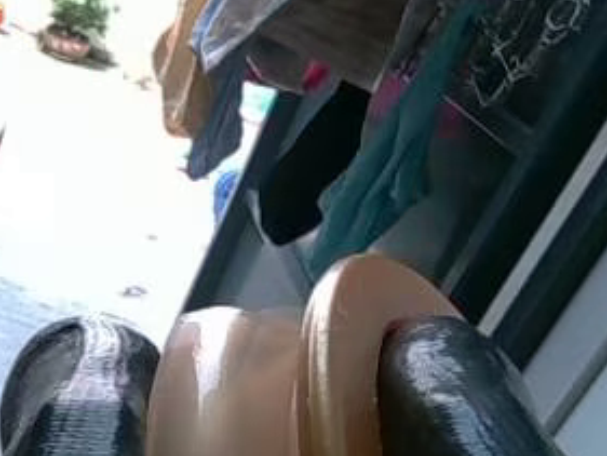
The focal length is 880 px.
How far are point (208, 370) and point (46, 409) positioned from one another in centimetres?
1.8

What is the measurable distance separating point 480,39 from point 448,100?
7.3 cm

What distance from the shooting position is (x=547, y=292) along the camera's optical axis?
0.89 metres

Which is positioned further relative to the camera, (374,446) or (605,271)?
(605,271)

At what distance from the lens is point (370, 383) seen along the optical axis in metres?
0.09

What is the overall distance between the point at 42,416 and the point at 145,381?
0.052ft

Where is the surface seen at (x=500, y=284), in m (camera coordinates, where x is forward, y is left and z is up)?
(0.941, -0.202, -0.060)

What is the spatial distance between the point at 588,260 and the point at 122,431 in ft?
2.80

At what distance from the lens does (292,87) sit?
1.07 meters

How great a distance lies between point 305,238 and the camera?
109.7 cm

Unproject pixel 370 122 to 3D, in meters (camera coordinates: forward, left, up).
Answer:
(1.036, -0.074, 0.120)

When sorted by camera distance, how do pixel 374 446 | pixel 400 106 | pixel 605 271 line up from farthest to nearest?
pixel 400 106 > pixel 605 271 > pixel 374 446

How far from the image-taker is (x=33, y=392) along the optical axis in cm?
8.8

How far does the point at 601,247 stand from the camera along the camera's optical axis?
0.88 meters

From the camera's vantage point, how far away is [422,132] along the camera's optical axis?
3.284ft

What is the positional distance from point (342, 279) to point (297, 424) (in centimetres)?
2.3

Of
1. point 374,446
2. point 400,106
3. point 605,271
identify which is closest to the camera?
point 374,446

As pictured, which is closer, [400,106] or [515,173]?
[515,173]

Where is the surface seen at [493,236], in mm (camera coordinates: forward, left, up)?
(918, -190, -11)

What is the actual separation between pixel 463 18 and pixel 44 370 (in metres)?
0.93

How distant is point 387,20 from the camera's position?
0.98 meters

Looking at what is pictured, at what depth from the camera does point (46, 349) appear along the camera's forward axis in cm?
9.8

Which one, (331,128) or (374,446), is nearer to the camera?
(374,446)
